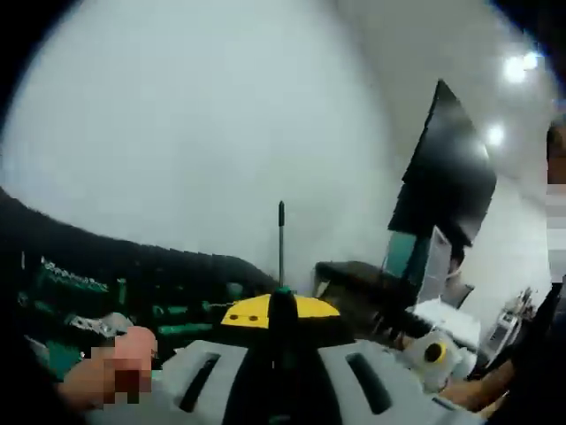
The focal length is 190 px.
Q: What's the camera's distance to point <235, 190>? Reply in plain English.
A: Around 66.0 centimeters.
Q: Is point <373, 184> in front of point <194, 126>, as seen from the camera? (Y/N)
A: N
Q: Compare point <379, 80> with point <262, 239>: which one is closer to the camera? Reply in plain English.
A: Point <262, 239> is closest.
